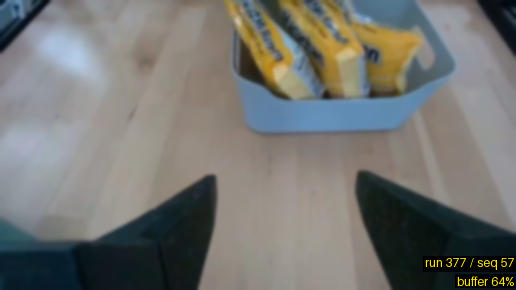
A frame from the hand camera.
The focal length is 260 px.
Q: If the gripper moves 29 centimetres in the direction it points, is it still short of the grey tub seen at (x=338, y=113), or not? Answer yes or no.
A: No.
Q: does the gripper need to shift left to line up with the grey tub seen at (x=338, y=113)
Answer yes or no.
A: No.
